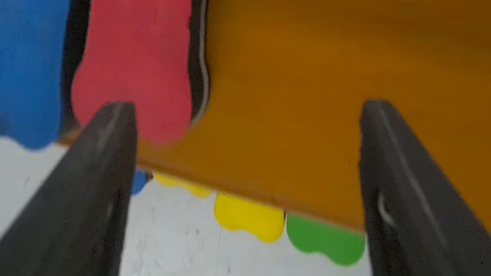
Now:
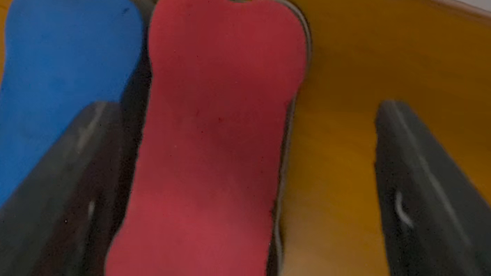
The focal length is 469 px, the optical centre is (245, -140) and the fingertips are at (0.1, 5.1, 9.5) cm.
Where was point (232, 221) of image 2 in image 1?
[163, 42]
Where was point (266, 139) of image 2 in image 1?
out of view
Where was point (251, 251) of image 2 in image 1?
[178, 60]
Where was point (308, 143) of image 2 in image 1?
out of view
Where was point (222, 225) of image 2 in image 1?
[156, 46]
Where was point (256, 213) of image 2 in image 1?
[179, 32]
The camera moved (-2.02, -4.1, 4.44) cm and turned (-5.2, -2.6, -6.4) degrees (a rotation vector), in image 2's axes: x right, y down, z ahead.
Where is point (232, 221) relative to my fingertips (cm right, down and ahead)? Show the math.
Same point in image 1: (163, 42)
Lens distortion: small
Corrected for the turn = (163, 42) rotated by (5.2, 2.6, 6.4) degrees = (170, -15)
Parallax in y = -15 - 221 = -236 px
Pixels from centre = -15 - (-140) = 125 px
Depth = (focal length × move down - pixels from centre × move ahead) / parallax = (469 × (-4.1) - 125 × 4.44) / (-236) = (-1922.9 - 555) / (-236) = -2477.9 / (-236) = 10.5 cm
Right of the camera ≈ -0.3 cm
Down from the camera ≈ 7.5 cm
From the fingertips = (right, down, depth) - fingertips = (-0.3, 7.5, 10.5) - (0.1, 5.1, 9.5) = (-0.4, 2.4, 1.0) cm
Would closing now pinch that exact spot? no
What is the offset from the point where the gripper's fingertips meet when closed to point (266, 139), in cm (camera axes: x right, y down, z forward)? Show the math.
Same point in image 1: out of view, so can't triangulate
Estimated depth ≈ 10.6 cm
Right of the camera ≈ 0.5 cm
Down from the camera ≈ 5.9 cm
From the fingertips = (right, down, depth) - fingertips = (0.5, 5.9, 10.6) - (0.1, 5.1, 9.5) = (0.4, 0.8, 1.1) cm
Would closing now pinch that exact spot? maybe
